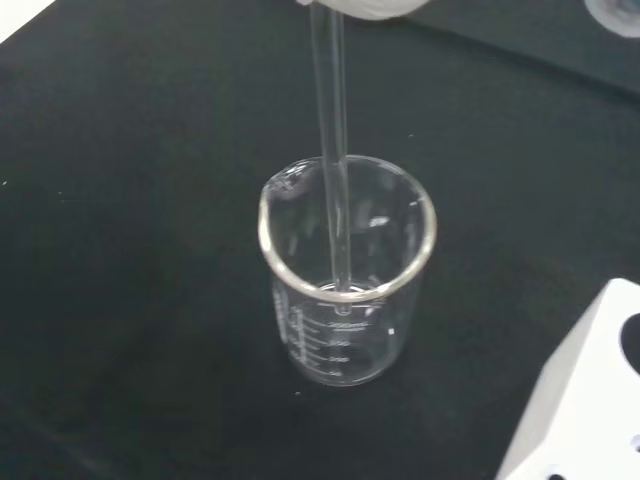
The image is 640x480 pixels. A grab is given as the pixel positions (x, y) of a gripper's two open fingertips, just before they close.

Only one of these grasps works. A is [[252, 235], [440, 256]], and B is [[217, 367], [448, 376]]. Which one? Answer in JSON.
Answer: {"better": "A", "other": "slips"}

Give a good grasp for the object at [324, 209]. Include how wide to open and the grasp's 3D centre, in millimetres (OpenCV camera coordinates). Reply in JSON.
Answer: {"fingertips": [[240, 253], [450, 261]], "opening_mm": 89, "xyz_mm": [9, 7, 259]}

